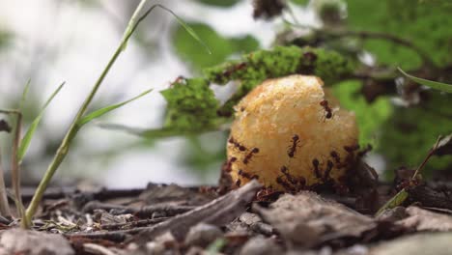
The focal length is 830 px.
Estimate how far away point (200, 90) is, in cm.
27.5
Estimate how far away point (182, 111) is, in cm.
28.6
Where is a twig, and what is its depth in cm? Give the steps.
Location: (189, 217)
Opposite edges: (66, 235), (259, 188)
Apparent span = √((259 - 66)² + (235 - 188)²) = 199 px
True span ≈ 4.9 cm
Depth = focal length · true span / apparent span = 830 · 4.9 / 199 = 20.4 cm
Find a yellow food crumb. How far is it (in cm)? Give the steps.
Location: (291, 135)
Opposite edges: (228, 142), (356, 128)
Apparent span = √((356 - 228)² + (142 - 128)²) = 129 px
True span ≈ 3.8 cm
Depth = focal length · true span / apparent span = 830 · 3.8 / 129 = 24.4 cm
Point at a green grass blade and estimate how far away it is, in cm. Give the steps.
Location: (174, 14)
Opposite edges: (129, 23), (208, 46)
Apparent span = √((208 - 129)² + (46 - 23)²) = 82 px
True span ≈ 2.2 cm
Depth = focal length · true span / apparent span = 830 · 2.2 / 82 = 22.3 cm
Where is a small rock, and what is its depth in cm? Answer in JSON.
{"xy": [203, 235], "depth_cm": 19.3}
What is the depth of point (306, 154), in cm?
24.7
